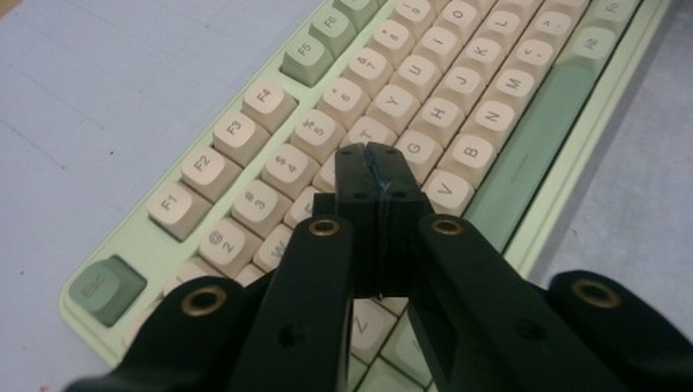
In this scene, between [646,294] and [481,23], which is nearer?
[646,294]

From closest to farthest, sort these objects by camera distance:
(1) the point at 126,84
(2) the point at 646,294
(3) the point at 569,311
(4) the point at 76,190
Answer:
1. (3) the point at 569,311
2. (2) the point at 646,294
3. (4) the point at 76,190
4. (1) the point at 126,84

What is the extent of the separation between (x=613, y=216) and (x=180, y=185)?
0.177 meters

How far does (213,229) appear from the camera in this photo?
130 mm

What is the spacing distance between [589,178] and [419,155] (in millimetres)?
82

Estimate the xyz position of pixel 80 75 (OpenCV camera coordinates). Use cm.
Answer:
(-17.0, -7.7, 22.5)

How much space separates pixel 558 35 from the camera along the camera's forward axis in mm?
152

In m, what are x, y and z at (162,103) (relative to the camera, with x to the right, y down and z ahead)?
(-0.108, -0.054, 0.206)

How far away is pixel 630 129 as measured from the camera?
0.162 meters

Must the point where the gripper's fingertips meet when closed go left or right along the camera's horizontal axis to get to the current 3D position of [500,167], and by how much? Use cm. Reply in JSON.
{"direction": "right", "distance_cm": 5.3}

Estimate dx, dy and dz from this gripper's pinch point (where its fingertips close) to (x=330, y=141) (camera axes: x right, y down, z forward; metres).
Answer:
(-0.011, -0.018, 0.035)

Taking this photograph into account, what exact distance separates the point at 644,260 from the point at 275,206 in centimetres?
14.7

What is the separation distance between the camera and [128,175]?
0.619ft

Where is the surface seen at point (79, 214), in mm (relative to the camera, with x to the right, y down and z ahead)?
(-139, 9, 183)

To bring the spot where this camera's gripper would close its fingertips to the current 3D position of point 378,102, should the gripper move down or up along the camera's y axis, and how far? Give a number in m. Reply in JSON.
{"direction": "up", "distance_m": 0.034}

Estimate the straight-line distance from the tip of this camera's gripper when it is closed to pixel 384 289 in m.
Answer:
0.034

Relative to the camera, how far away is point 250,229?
132 millimetres

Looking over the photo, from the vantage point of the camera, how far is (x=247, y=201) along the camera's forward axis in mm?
133

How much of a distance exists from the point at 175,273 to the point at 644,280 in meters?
0.177

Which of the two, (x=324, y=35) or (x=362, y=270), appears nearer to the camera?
(x=362, y=270)

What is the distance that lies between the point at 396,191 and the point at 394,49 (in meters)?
0.092

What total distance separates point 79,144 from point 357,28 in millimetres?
170

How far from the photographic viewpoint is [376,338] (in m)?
0.113

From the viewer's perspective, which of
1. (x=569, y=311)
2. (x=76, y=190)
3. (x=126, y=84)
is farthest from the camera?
(x=126, y=84)

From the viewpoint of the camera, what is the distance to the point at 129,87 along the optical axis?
215mm

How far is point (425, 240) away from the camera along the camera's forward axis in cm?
7.5

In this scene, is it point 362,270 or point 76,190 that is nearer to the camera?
point 362,270
